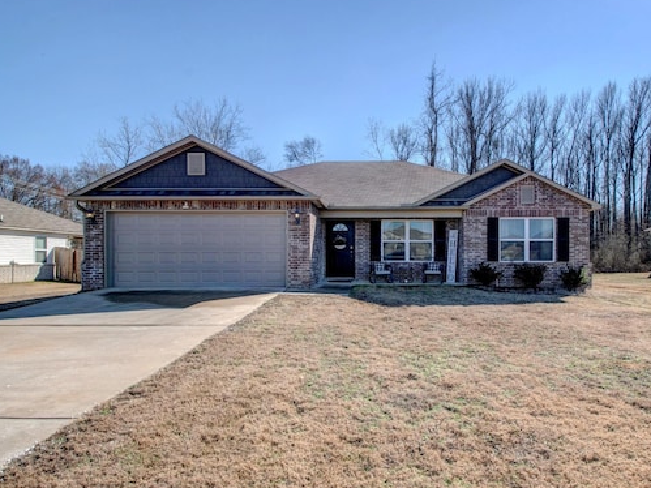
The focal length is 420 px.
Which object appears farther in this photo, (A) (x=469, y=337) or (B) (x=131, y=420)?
(A) (x=469, y=337)

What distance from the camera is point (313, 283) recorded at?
42.4 ft

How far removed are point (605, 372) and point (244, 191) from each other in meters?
9.96

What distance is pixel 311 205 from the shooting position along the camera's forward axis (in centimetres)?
1265

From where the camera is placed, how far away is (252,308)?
897 centimetres

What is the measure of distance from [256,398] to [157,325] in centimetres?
416

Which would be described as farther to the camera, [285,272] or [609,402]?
[285,272]

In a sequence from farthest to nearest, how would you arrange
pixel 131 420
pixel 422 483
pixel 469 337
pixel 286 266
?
pixel 286 266
pixel 469 337
pixel 131 420
pixel 422 483

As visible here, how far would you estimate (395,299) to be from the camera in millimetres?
10408

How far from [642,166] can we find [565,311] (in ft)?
100

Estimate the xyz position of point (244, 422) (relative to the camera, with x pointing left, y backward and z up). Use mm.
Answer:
(654, -3408, -1451)

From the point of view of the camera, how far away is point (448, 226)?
14.2m

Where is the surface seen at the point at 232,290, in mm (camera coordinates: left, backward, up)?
(2606, -11978, -1319)

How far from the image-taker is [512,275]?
13.2 metres

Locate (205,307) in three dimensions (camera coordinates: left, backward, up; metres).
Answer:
(2.61, -9.26, -1.39)

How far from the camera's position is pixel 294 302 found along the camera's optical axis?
9.88 m

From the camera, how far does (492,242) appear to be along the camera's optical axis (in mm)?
13248

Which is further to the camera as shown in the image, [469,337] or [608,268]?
[608,268]

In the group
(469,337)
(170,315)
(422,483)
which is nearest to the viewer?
(422,483)

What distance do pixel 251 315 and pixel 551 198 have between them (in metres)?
10.3

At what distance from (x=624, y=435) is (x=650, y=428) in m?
0.32

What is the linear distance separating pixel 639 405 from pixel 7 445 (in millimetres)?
5279

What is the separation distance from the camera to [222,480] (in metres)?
2.58
